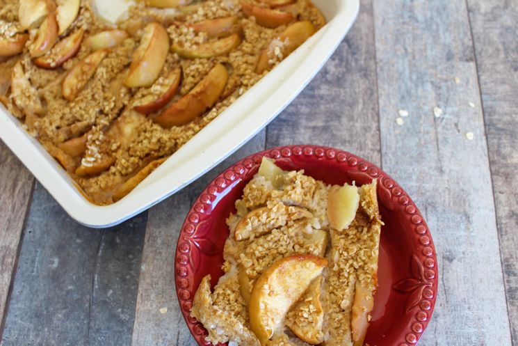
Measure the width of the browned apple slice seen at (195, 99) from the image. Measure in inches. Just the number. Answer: 0.7
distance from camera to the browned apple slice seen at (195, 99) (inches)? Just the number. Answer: 22.8
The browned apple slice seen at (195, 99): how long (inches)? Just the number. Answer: 2.4
